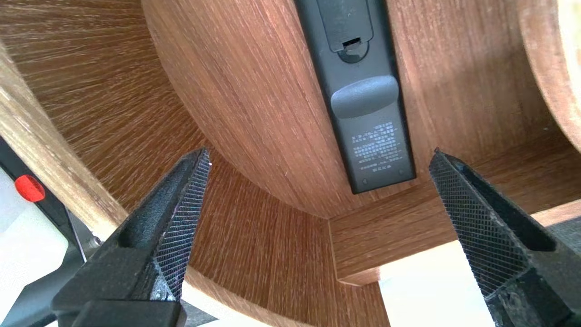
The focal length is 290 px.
What's the depth to the open wooden drawer located at (254, 81), in metres? Answer in JSON. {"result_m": 0.200}
I'm wondering how far the black remote located at (363, 105) is from the open wooden drawer located at (254, 81). Measure in metres. Answer in JSON. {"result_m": 0.075}
From the camera's point of view, which is nearer: pixel (299, 252) or pixel (274, 296)? Answer in JSON. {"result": "pixel (274, 296)"}
Let me know the depth of the black remote located at (363, 105). Measure in metres. Answer in JSON. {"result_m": 0.193}
